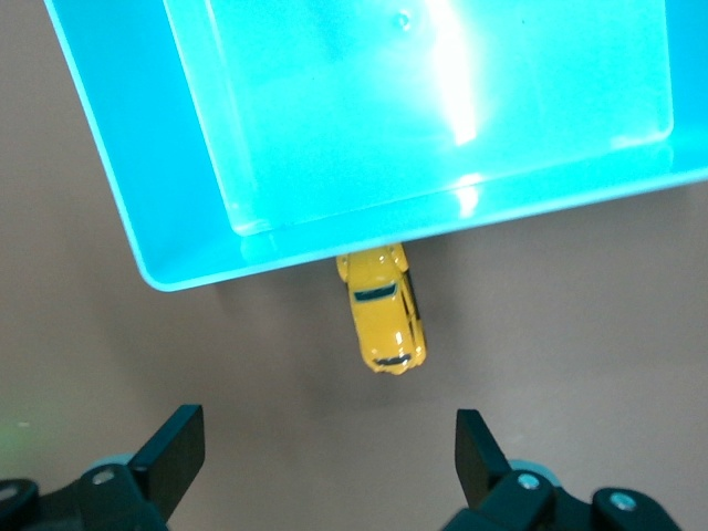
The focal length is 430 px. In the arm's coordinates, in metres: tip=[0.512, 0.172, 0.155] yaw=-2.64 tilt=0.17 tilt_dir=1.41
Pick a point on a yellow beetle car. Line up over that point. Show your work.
Yellow beetle car: at (382, 311)
Going straight down, the gripper lands at: (362, 320)
Error right in the picture: about 0.013 m
Error up in the picture: about 0.008 m
Picture right, in the arm's axes = (cos(yaw), sin(yaw)) = (cos(-2.64), sin(-2.64)) = (-0.877, -0.481)
Picture up, in the arm's axes = (-sin(yaw), cos(yaw)) = (0.481, -0.877)
Move = error right * picture right + error up * picture up = 0.013 * (-0.877, -0.481) + 0.008 * (0.481, -0.877) = (-0.008, -0.013) m
New position = tip + move = (0.512, 0.172) + (-0.008, -0.013) = (0.504, 0.159) m
Length of the move = sqrt((-0.008)^2 + (-0.013)^2) = 0.015 m
Lined up already (within 0.02 m)? 0.015 < 0.02, so yes
